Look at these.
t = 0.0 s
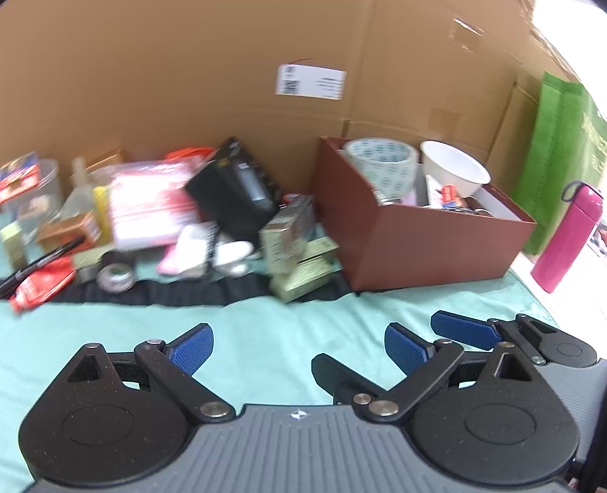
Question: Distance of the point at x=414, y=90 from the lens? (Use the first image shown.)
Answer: Around 35.3 centimetres

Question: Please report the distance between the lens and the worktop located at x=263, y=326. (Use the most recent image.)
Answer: Around 23.6 centimetres

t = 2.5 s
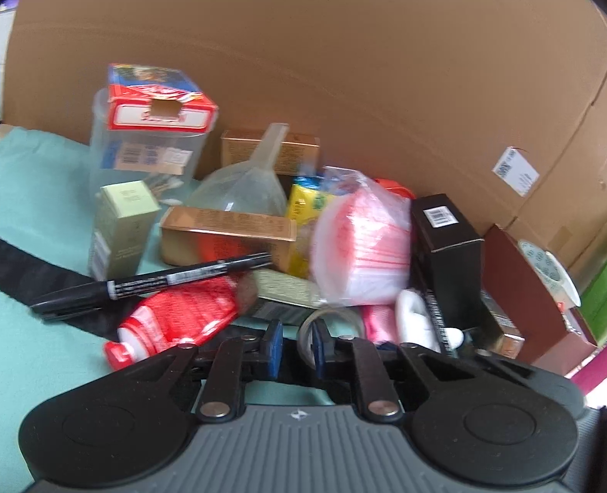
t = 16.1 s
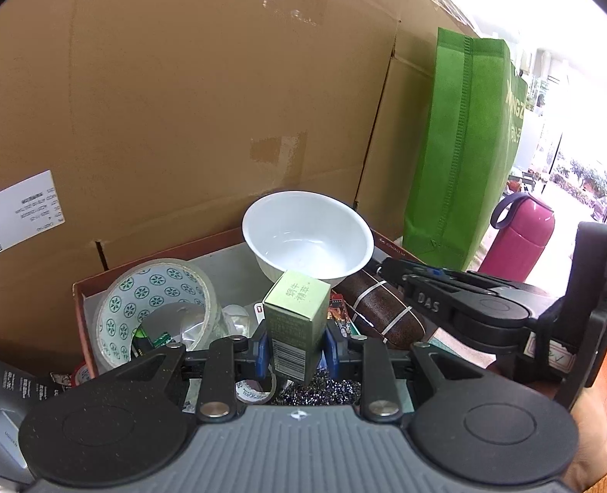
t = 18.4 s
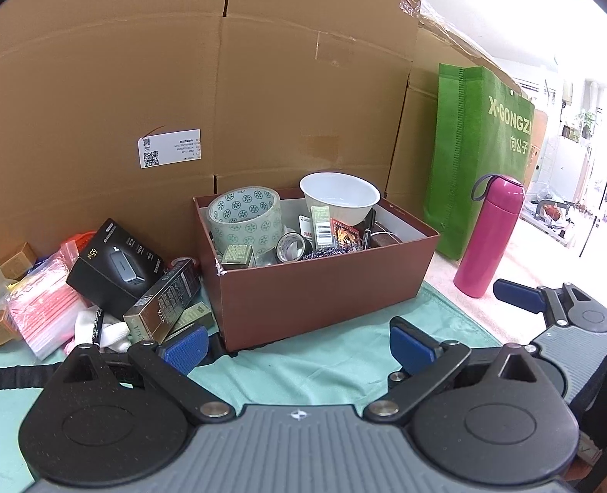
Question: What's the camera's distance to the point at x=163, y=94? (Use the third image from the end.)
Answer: Around 13.1 centimetres

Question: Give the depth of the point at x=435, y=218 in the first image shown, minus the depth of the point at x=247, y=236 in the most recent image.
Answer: -6.0 centimetres

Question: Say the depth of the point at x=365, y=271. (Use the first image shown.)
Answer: Around 27.8 centimetres

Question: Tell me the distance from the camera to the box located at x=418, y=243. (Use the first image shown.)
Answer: Around 26.6 centimetres

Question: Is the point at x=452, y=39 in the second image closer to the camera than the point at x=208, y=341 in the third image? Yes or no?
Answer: No

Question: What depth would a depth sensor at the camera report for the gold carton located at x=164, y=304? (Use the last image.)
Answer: Around 26.4 centimetres

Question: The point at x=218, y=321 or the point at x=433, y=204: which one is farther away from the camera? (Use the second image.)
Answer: The point at x=433, y=204

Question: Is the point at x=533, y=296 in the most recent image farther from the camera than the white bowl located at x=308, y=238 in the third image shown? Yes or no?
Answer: No

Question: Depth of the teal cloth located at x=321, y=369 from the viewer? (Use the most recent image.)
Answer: Around 27.1 centimetres

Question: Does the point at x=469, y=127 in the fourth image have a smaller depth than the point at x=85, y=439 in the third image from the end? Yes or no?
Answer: No

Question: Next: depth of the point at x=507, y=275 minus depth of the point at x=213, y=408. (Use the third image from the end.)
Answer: Around 22.5 centimetres

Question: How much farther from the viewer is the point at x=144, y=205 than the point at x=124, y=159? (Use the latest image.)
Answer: Around 4.4 centimetres

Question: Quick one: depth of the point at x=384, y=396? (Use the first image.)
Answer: Around 6.2 centimetres

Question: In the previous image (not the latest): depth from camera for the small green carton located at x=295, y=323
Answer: Around 10.8 centimetres

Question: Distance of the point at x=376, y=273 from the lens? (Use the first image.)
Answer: Around 28.4 centimetres

